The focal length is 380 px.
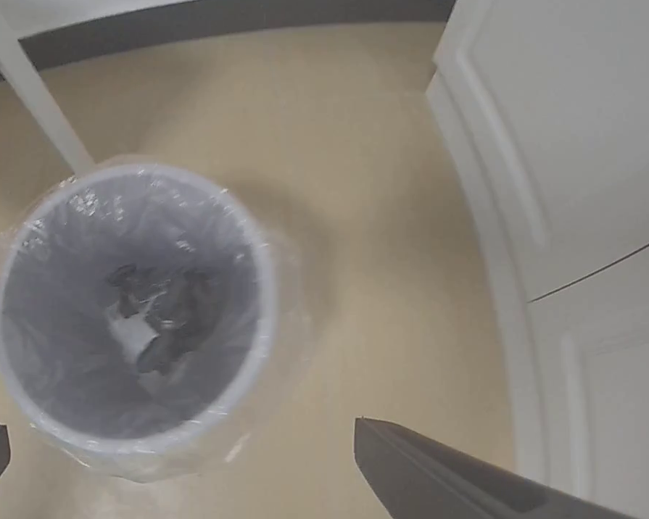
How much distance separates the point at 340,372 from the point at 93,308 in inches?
12.51

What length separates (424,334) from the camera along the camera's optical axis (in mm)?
533

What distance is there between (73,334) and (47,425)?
106 mm

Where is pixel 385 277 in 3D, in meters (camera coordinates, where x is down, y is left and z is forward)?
(0.025, -0.086, 0.550)

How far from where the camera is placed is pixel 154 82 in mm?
604

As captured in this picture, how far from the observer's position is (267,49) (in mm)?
669

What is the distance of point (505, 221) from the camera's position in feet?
1.665

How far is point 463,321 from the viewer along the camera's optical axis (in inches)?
21.67

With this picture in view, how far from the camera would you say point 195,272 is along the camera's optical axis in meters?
0.317

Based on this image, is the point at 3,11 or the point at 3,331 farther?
the point at 3,11

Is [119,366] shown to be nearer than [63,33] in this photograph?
Yes

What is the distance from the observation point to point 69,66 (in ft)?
1.933

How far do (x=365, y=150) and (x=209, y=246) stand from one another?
0.394 m

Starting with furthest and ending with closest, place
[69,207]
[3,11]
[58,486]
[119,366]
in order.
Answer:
[3,11] > [58,486] > [119,366] > [69,207]

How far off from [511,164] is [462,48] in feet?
0.614

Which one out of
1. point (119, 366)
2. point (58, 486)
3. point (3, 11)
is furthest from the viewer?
point (3, 11)

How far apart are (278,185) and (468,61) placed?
331mm

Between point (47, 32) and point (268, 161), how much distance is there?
1.676 feet

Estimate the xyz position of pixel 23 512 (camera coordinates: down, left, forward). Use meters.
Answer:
(0.362, 0.368, 0.338)

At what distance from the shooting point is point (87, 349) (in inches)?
11.66

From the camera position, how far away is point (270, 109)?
0.617 meters

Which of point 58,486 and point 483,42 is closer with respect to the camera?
point 58,486

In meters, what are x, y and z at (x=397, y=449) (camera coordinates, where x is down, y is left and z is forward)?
(0.042, -0.019, 0.085)
